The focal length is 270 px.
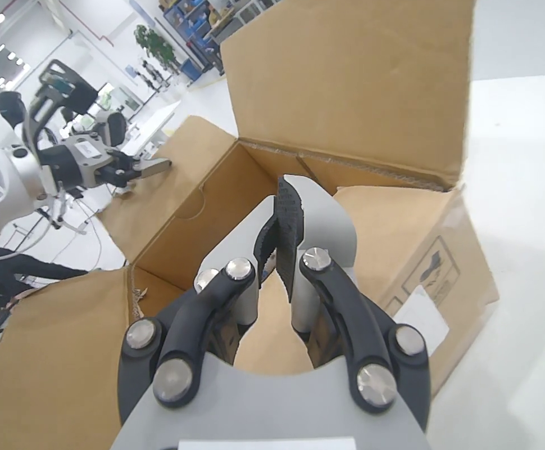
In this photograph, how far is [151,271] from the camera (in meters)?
0.377

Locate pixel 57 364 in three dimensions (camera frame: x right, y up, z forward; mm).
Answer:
(-193, -125, 247)

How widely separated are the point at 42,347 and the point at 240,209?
0.844 feet

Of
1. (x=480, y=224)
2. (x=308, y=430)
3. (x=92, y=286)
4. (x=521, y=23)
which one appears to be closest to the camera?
(x=308, y=430)

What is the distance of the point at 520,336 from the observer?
19.8 cm

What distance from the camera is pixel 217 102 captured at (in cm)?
380.8

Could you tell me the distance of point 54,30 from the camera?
530.2 centimetres

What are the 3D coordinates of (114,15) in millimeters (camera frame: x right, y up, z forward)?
(-3309, 4317, 5065)

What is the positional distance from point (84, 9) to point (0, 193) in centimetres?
734.6

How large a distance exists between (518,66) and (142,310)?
1560 millimetres

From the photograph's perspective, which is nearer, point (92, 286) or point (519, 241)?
point (519, 241)

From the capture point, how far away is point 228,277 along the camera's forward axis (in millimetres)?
84

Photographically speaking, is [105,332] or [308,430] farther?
[105,332]

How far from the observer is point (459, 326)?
0.185 m

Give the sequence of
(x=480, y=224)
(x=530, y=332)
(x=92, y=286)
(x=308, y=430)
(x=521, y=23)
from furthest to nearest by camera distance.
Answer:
(x=521, y=23) > (x=92, y=286) > (x=480, y=224) > (x=530, y=332) > (x=308, y=430)

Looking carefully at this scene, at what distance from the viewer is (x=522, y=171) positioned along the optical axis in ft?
0.825

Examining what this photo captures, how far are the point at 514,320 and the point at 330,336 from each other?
222 mm

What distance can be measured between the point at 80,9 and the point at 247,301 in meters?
7.685

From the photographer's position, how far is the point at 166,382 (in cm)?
5.6

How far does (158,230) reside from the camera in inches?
14.02

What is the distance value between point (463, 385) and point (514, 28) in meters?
1.712

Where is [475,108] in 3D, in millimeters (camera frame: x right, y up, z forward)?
(269, 154, 325)

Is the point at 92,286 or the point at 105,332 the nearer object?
the point at 105,332
